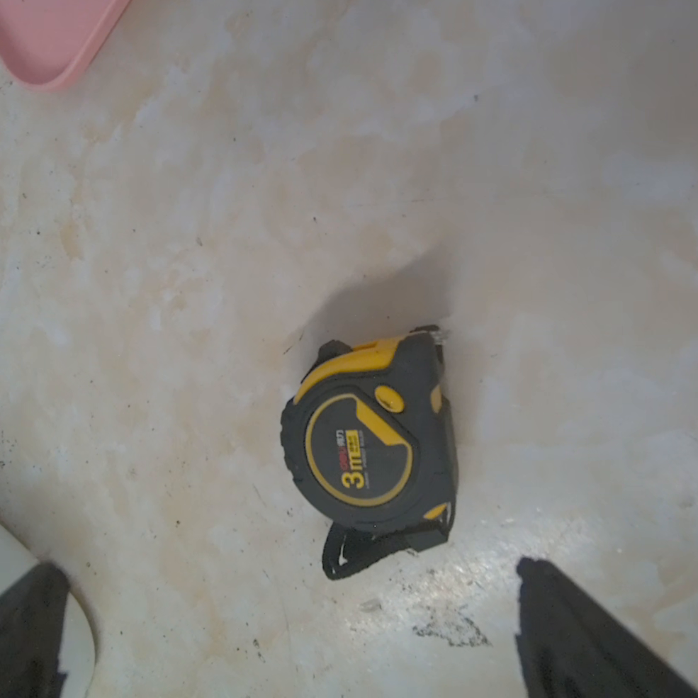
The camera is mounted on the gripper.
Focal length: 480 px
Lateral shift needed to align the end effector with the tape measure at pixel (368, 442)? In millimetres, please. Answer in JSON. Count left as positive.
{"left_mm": -24}
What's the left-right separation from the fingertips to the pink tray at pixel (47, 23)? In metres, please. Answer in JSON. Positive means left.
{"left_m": 0.124}
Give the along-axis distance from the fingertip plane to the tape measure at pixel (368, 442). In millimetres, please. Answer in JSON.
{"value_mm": 65}
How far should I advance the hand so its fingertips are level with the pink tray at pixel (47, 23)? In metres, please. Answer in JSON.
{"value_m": 0.203}
